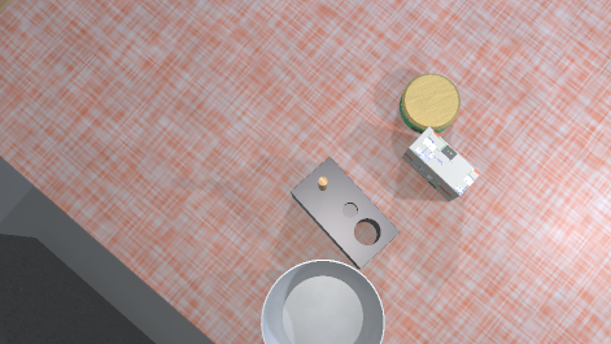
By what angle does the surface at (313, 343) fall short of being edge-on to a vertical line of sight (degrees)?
90
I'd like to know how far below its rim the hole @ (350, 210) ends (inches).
0.6
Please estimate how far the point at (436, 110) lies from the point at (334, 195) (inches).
7.7
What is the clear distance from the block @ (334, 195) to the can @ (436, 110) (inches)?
4.9
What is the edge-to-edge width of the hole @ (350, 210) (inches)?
0.8
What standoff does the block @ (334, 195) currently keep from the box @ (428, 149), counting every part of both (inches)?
3.4
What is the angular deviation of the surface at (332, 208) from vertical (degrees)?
90
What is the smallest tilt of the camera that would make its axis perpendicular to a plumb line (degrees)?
80
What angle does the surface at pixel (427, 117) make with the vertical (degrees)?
90
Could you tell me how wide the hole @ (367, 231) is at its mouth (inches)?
1.4
